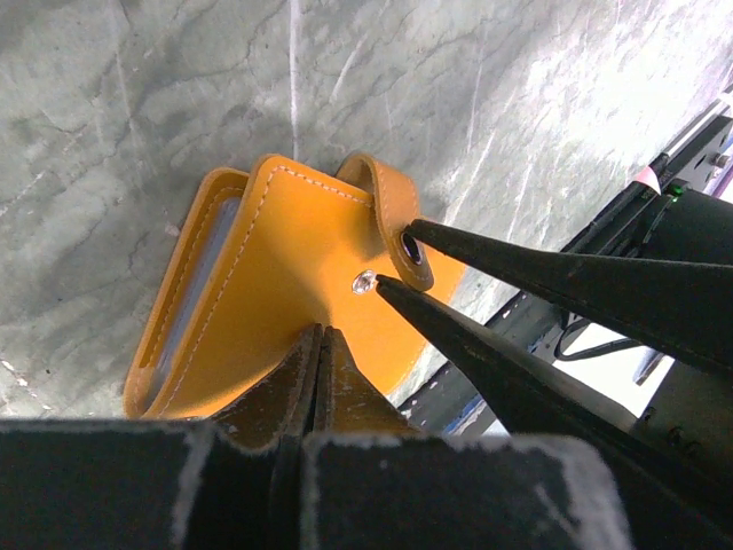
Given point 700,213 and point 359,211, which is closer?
point 359,211

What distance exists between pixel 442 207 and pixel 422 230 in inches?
2.69

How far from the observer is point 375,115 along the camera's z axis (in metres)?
0.15

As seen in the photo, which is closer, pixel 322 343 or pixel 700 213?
pixel 322 343

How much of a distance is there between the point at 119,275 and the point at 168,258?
1.2 cm

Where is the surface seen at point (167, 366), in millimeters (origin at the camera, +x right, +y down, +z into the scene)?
(-51, 23, 124)

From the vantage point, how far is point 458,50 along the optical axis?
15.7cm

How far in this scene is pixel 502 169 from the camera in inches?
8.22

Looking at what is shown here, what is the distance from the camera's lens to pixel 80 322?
4.49 inches

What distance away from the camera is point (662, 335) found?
8.6 cm

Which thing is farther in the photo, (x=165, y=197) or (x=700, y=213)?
(x=700, y=213)

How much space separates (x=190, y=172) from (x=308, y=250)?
3.4cm

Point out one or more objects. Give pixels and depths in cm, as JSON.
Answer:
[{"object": "card holder", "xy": [284, 264], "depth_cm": 12.3}, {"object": "socket", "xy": [412, 246], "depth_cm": 13.7}, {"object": "metal stud", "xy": [361, 281], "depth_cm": 14.7}]

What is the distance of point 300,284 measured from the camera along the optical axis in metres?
0.13

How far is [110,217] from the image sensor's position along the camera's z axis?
107mm

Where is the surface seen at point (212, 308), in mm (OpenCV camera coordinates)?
(-36, 8, 115)

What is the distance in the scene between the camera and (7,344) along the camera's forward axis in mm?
105

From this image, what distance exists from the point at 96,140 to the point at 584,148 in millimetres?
229
